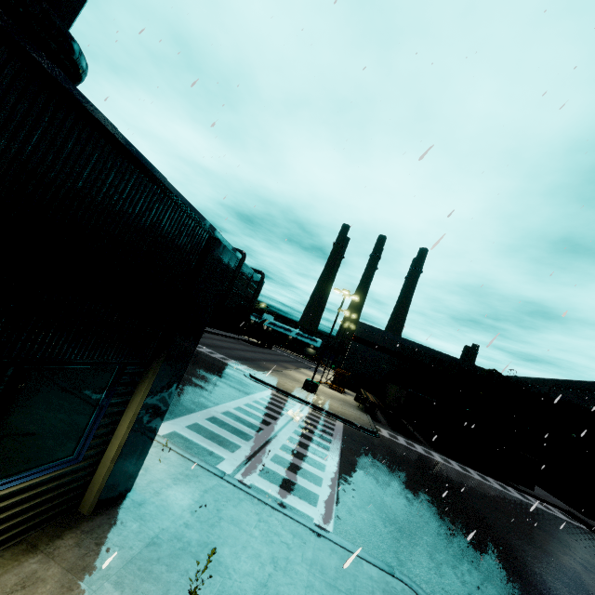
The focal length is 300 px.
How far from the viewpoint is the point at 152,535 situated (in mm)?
4801

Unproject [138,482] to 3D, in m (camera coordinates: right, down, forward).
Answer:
(-3.13, 3.67, 5.88)

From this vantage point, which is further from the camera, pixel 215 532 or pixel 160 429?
pixel 160 429

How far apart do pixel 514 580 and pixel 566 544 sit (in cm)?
963

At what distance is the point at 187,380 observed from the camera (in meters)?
15.5

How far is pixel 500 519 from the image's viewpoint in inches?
559

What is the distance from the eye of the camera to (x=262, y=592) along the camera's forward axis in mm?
4582

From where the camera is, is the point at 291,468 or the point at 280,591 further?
the point at 291,468

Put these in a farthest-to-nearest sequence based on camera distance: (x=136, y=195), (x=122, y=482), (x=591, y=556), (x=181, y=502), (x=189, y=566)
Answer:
(x=591, y=556) → (x=181, y=502) → (x=122, y=482) → (x=189, y=566) → (x=136, y=195)

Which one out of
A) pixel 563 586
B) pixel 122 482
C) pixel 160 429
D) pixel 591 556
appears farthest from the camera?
pixel 591 556

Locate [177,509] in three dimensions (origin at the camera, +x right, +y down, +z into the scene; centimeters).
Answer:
(-227, 398, 560)

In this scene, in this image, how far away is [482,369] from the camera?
44.3m

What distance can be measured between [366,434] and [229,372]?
1086 cm

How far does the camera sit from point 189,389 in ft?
46.7

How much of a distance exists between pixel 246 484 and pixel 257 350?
46587 mm

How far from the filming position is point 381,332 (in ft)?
157

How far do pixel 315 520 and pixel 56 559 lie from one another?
5.75m

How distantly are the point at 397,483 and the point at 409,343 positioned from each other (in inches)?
1426

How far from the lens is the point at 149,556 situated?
4.40m

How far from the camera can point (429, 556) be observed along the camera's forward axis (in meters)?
8.21

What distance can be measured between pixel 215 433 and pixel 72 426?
22.6ft

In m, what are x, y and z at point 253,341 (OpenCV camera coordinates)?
(-10.52, 10.52, 70.88)

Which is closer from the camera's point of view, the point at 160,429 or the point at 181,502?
the point at 181,502
